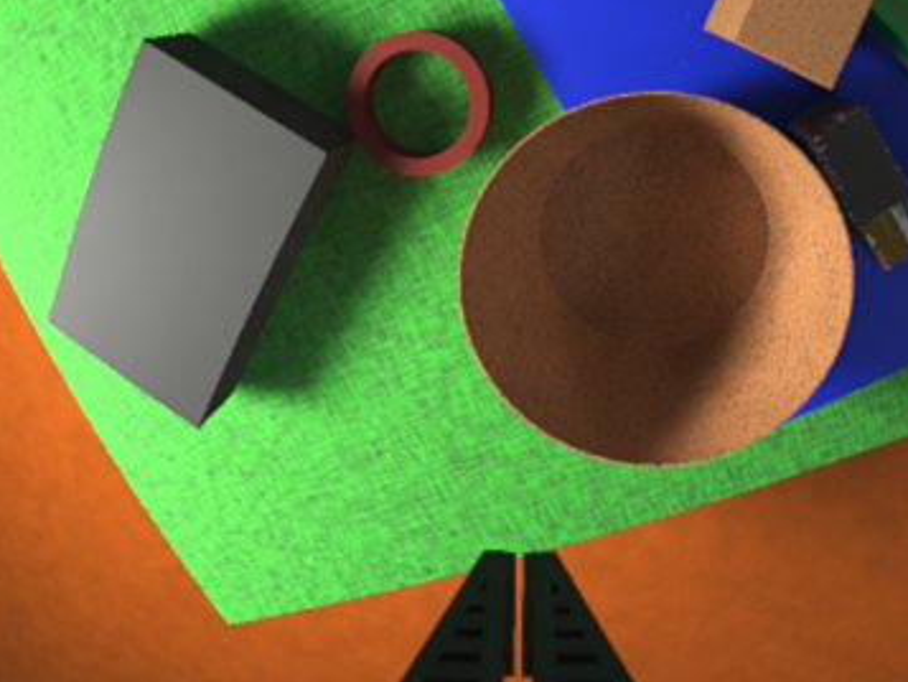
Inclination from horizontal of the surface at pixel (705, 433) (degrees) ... 80°
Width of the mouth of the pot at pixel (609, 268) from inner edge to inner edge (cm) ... 23.1 centimetres
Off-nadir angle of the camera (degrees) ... 27°
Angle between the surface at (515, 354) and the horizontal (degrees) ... 76°
